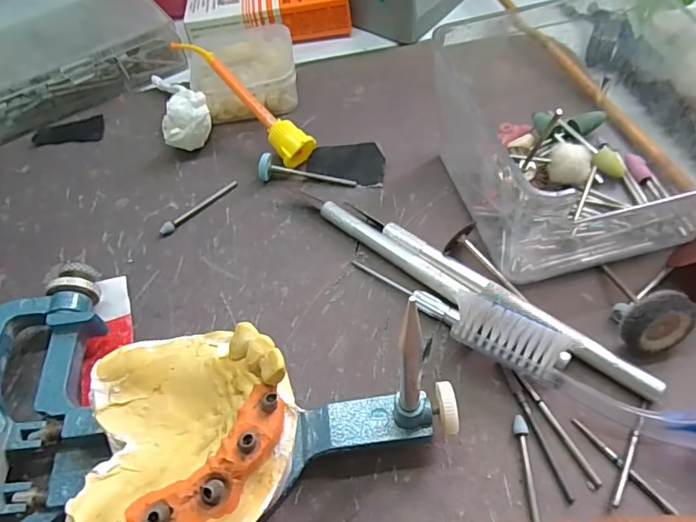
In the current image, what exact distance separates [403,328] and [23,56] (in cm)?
26.0

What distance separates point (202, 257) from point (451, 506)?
5.48 inches

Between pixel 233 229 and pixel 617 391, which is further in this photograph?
pixel 233 229

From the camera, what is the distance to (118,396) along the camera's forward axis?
141 mm

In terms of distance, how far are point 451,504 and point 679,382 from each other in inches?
3.60

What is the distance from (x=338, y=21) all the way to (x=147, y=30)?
0.361ft

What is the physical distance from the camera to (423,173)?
23.6 centimetres

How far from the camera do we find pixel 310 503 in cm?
15.9

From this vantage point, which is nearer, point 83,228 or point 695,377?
point 695,377

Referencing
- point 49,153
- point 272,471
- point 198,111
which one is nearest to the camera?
point 272,471

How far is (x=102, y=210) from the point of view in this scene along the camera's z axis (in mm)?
239

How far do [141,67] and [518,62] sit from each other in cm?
21.8

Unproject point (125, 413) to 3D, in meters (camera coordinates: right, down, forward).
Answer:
(-0.063, 0.043, 0.140)

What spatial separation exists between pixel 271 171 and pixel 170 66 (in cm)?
11.7

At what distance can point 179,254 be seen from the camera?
0.220m

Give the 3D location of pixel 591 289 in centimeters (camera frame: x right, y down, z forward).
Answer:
(9.6, 1.1, 19.6)

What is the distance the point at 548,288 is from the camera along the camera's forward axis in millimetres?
196

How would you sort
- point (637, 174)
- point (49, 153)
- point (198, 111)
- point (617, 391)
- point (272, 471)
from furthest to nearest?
point (49, 153)
point (198, 111)
point (637, 174)
point (617, 391)
point (272, 471)

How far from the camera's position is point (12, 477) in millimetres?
163

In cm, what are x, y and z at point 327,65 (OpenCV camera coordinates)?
(-1.2, -11.5, 29.2)

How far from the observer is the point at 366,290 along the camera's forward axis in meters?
0.203

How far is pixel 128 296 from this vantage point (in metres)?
0.206

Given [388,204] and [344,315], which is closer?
[344,315]
